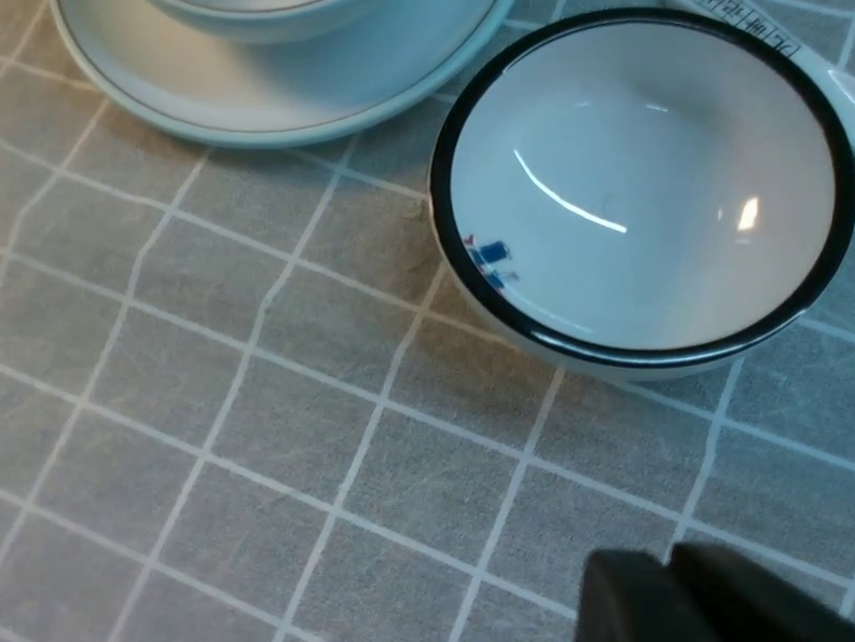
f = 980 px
Prompt: is the bowl @ (642, 172) thinner than 6 in across
Response: yes

Prompt: How far from the pale plate @ (224, 93) is the bowl @ (642, 172)? Roughly is fine.
Response: 6 in

Prompt: Given the pale plate @ (224, 93) and the bowl @ (642, 172), return the one farther from the camera.
Response: the pale plate

